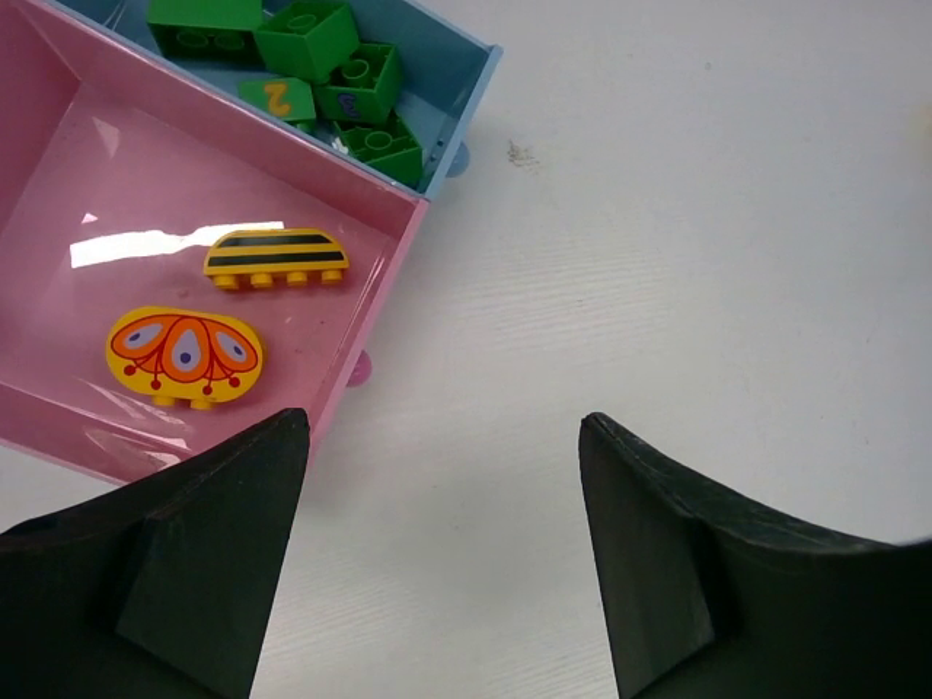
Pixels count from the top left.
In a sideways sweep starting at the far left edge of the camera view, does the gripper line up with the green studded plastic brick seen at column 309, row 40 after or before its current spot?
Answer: Before
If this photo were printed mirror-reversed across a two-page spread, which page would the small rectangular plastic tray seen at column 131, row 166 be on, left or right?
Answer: Right
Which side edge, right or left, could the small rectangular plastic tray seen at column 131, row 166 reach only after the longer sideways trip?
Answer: Right
